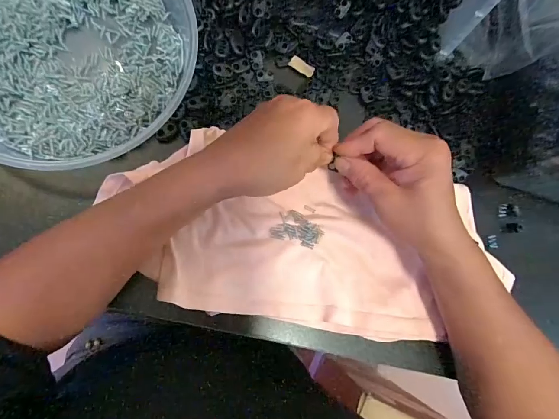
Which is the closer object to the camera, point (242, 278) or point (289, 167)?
point (289, 167)

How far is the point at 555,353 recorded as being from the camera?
278mm

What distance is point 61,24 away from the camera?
0.971 feet

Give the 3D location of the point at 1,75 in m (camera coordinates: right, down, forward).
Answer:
(-0.249, -0.119, 0.277)

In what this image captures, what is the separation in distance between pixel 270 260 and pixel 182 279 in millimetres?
80

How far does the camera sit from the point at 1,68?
0.278 meters

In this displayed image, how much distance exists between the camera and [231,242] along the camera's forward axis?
0.296 meters

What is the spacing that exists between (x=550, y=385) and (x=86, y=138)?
43.0 centimetres

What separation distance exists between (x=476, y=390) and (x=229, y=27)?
0.404 m

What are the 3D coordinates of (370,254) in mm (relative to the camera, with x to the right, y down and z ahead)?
(86, 43, 321)

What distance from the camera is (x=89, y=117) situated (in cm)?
28.2

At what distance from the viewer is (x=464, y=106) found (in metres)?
0.348

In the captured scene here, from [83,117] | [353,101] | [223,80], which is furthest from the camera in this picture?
[353,101]

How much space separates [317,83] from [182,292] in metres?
0.241

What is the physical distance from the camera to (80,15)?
301mm

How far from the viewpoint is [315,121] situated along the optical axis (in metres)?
0.239

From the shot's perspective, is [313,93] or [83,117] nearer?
[83,117]

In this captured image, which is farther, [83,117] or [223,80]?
[223,80]

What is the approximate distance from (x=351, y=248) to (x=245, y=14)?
25.0 centimetres

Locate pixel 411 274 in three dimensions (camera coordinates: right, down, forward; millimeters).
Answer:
(123, 61, 319)

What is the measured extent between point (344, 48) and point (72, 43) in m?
0.266

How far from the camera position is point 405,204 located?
25.1 cm

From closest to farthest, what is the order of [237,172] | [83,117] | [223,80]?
[237,172], [83,117], [223,80]
